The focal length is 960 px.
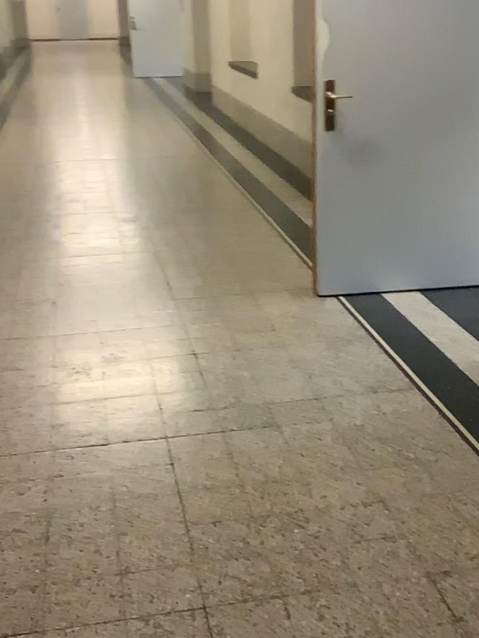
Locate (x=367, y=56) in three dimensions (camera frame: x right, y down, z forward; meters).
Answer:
(0.60, -1.24, 4.51)

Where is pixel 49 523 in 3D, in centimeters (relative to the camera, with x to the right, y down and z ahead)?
(-56, 60, 286)

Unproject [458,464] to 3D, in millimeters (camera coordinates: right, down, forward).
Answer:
(718, 479, 3142)

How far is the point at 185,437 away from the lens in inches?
134

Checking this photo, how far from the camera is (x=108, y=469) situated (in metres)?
3.18

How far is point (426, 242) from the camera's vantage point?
485 cm

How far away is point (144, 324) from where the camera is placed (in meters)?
4.52

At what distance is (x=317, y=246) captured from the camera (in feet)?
15.7

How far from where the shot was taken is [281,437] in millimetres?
3379

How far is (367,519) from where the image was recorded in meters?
2.83

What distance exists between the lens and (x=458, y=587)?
2.49 meters

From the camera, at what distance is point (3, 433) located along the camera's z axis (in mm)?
3468

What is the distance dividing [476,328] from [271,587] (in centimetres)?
218
